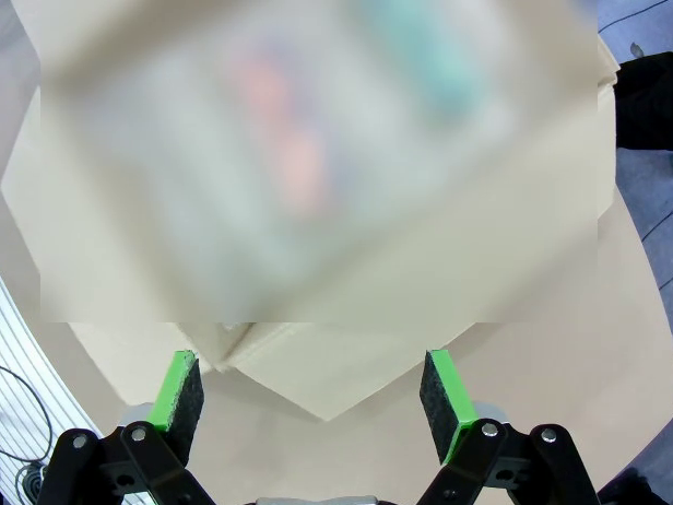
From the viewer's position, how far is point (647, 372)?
1.173 ft

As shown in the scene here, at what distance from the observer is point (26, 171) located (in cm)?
24.1

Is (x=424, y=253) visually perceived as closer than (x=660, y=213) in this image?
Yes

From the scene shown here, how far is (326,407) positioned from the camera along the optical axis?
1.016ft

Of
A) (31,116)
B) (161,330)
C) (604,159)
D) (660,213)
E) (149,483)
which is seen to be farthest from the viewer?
(660,213)

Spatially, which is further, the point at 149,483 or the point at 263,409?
the point at 263,409

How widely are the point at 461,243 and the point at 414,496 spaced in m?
0.282

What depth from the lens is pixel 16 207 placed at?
259 millimetres

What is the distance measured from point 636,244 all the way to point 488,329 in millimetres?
201

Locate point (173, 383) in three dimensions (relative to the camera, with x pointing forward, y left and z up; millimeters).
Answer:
(113, 52, -41)

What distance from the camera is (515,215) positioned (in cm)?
26.9

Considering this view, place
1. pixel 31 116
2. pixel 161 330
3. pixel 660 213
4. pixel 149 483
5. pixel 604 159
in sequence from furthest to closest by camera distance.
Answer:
1. pixel 660 213
2. pixel 161 330
3. pixel 604 159
4. pixel 31 116
5. pixel 149 483

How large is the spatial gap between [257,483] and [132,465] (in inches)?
12.88

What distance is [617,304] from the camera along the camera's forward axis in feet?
1.140

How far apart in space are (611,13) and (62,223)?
2004 mm

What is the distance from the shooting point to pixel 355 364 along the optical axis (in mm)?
291

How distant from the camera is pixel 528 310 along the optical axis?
13.55 inches

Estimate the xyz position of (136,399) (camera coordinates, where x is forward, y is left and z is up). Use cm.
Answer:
(34.1, 20.1, -14.5)

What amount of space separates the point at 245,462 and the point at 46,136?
1.131 ft

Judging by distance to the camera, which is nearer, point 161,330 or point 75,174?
point 75,174

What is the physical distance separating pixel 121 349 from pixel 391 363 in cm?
25.5

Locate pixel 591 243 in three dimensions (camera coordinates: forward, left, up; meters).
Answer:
(0.340, -0.256, 0.011)

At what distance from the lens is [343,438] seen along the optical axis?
350 millimetres
